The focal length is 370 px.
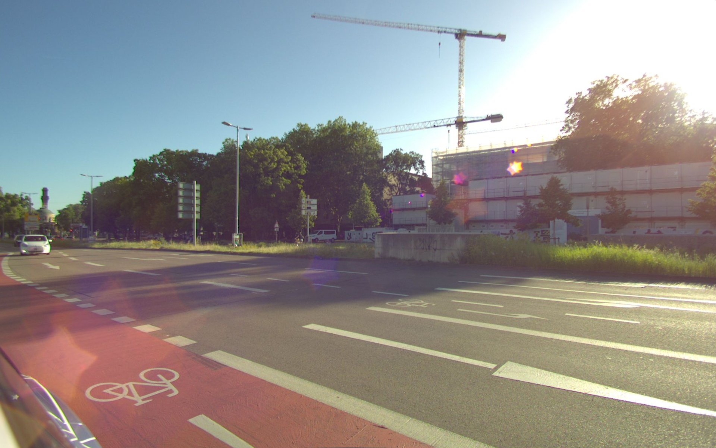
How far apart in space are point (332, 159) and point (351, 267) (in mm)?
62855

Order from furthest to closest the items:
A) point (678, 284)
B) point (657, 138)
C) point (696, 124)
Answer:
point (657, 138)
point (696, 124)
point (678, 284)

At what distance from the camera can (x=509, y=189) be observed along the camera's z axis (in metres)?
48.1

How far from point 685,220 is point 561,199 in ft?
72.1

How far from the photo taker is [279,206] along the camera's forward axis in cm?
6137

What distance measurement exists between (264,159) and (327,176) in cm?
1611

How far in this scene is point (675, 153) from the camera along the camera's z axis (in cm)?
4854

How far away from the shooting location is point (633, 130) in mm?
45469

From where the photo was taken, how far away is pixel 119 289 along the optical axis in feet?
30.2

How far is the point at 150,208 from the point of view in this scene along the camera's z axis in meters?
77.0

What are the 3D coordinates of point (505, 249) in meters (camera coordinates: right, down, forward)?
(5.32, 0.90, 12.94)

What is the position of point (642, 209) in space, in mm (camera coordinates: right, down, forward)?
(30840, -1400, 39569)

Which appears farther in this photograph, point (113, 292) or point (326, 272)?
point (326, 272)

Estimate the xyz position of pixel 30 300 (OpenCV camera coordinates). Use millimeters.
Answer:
(-6732, 1583, 7776)

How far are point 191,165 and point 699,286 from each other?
77.4m

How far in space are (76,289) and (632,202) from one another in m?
48.4

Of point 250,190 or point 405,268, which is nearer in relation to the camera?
point 405,268

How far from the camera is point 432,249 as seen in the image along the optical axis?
14.2m

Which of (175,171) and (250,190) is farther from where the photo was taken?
(175,171)

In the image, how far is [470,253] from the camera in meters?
13.8

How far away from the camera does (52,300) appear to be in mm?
7779

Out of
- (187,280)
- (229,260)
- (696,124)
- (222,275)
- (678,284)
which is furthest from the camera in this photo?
(696,124)

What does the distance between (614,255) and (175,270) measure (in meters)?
14.3
